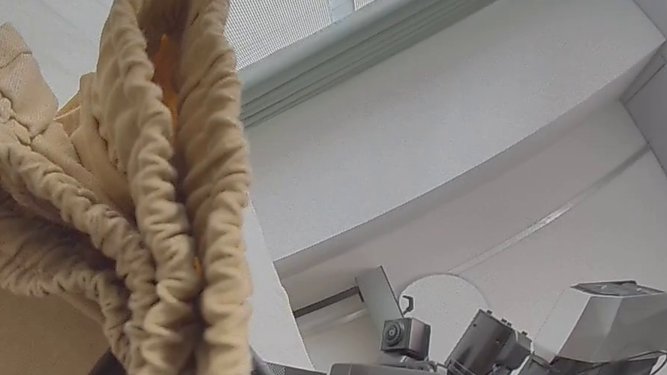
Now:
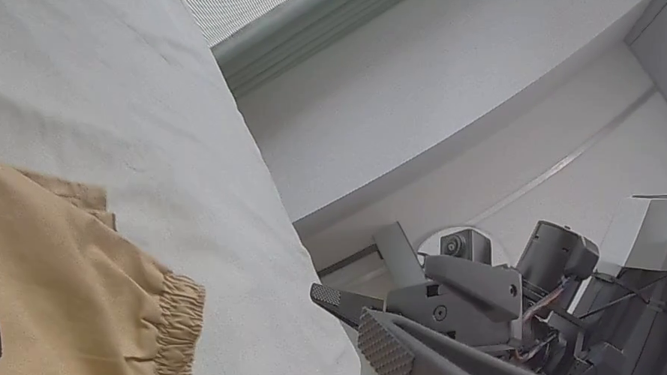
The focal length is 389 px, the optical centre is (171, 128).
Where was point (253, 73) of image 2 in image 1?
[253, 110]
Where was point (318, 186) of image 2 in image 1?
[307, 224]
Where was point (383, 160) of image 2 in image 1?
[372, 205]
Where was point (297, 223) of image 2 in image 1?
[280, 262]
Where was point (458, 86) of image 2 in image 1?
[451, 138]
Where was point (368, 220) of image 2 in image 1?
[351, 263]
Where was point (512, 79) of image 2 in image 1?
[505, 134]
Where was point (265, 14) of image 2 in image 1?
[269, 54]
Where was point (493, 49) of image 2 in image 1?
[489, 104]
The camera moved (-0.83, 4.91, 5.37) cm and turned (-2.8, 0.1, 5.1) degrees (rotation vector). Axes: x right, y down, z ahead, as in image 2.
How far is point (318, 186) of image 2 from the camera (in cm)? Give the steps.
Match in image 1: (307, 224)
Lens distortion: too large to triangulate
Depth by eye ≈ 193.6 cm
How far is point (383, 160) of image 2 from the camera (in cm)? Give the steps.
Match in image 1: (372, 205)
Lens distortion: too large to triangulate
Depth by eye ≈ 181.3 cm
